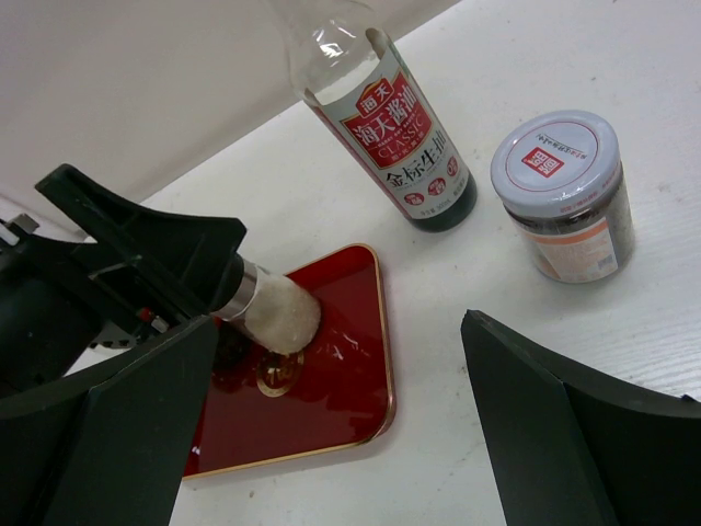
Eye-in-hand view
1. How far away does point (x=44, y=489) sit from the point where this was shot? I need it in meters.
0.066
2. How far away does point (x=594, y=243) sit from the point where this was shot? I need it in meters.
0.234
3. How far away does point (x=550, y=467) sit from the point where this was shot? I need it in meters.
0.084
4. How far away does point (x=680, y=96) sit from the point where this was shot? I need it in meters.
0.297
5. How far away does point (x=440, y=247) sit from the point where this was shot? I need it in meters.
0.352
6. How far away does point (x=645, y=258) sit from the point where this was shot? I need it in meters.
0.262
